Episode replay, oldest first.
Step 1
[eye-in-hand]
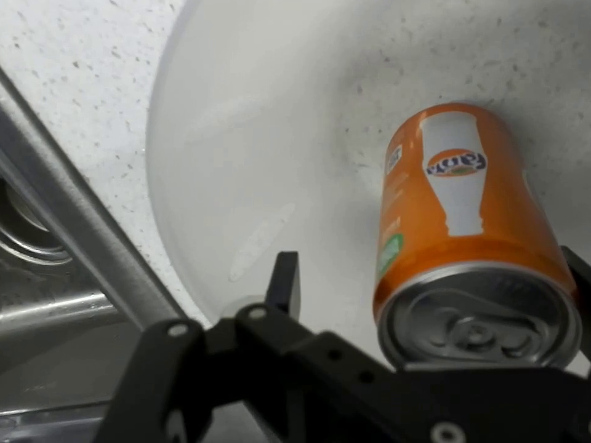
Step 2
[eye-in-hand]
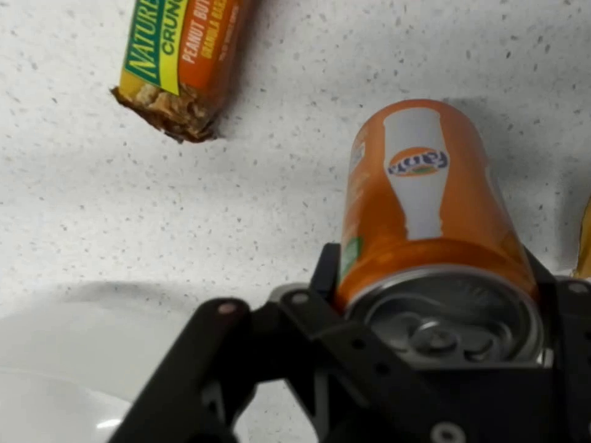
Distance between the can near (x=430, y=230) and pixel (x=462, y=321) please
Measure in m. roughly 0.028 m
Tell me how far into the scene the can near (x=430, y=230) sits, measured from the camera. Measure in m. About 0.123 m.
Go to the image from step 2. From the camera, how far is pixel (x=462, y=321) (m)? About 0.124 m from the camera.
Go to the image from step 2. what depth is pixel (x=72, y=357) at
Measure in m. 0.220 m, roughly.
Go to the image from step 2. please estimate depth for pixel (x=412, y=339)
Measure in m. 0.126 m, roughly.
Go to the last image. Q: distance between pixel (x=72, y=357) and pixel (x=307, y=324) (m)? approx 0.158 m
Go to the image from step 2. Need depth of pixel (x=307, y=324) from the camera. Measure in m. I'd estimate 0.109 m.
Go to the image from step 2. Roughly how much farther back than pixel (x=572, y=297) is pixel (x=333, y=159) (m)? Pixel (x=333, y=159) is farther by 0.123 m.
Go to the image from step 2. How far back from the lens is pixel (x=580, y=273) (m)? Pixel (x=580, y=273) sits about 0.229 m away.
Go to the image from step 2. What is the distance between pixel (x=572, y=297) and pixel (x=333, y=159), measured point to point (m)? Somewhere around 0.142 m.
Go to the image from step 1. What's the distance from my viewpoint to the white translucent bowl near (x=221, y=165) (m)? Close to 0.162 m.
